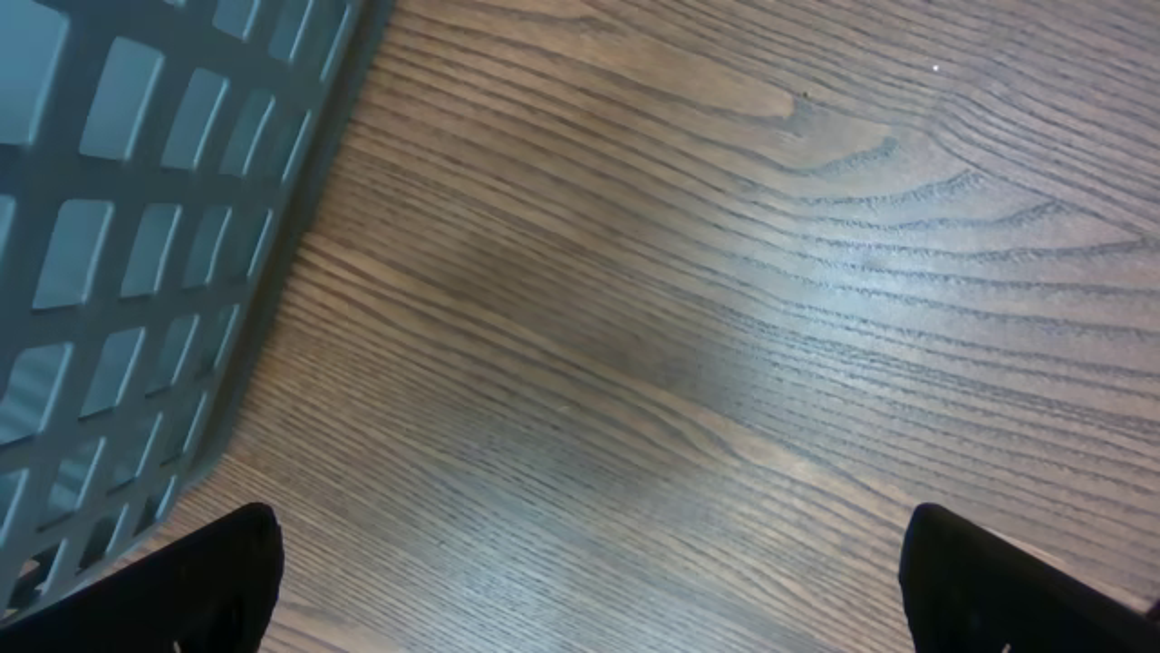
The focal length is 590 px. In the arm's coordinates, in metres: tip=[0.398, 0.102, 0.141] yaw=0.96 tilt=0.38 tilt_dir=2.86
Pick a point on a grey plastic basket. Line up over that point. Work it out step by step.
Grey plastic basket: pixel (178, 98)
Going straight down, the gripper lands at: (627, 376)
Gap right in the picture ≈ -0.105 m
Gap up in the picture ≈ 0.084 m
Picture right, in the arm's axes = (cos(yaw), sin(yaw)) = (cos(0.96), sin(0.96)) = (0.574, 0.819)
Picture up, in the arm's axes = (-sin(yaw), cos(yaw)) = (-0.819, 0.574)
Move = gap right · picture right + gap up · picture up = -0.105 · (0.574, 0.819) + 0.084 · (-0.819, 0.574) = (-0.129, -0.038) m
Target = tip + move = (0.398, 0.102) + (-0.129, -0.038) = (0.269, 0.064) m
Distance to move = √((-0.129)² + (-0.038)²) = 0.134 m
Lined up before moving (within 0.02 m)? 0.134 ≥ 0.02, so no
